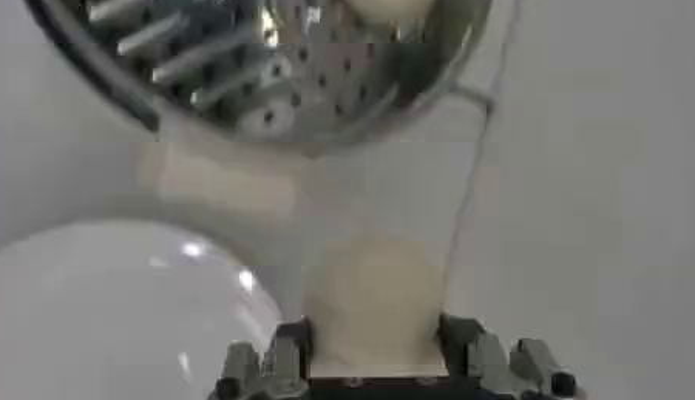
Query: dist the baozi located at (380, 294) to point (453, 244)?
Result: Around 42 centimetres
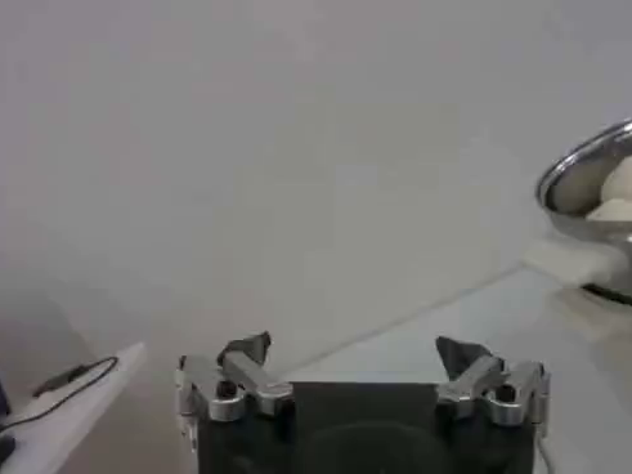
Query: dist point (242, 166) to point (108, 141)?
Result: Around 22 centimetres
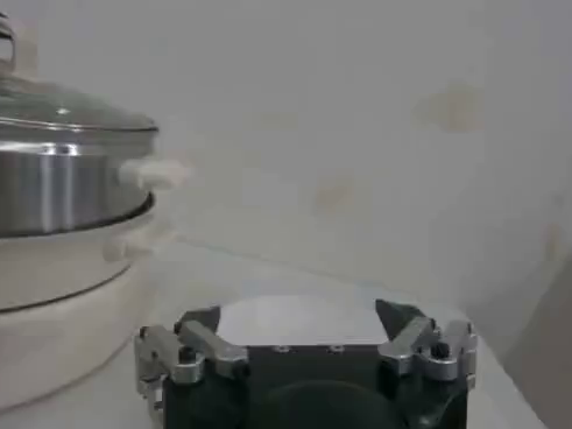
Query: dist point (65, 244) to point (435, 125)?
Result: Around 54 centimetres
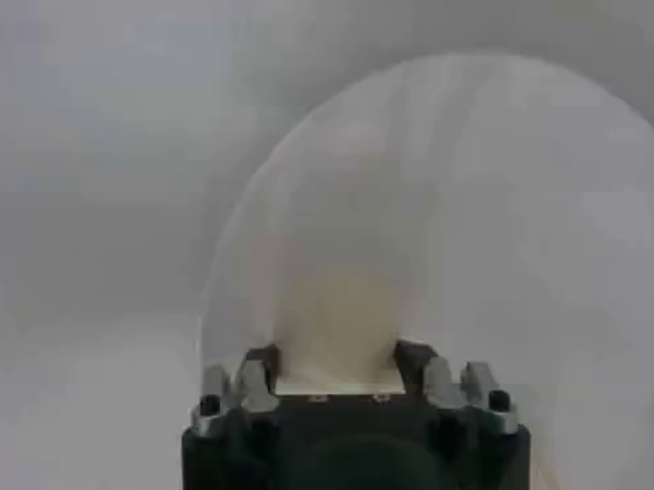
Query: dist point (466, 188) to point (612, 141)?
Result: Around 9 centimetres
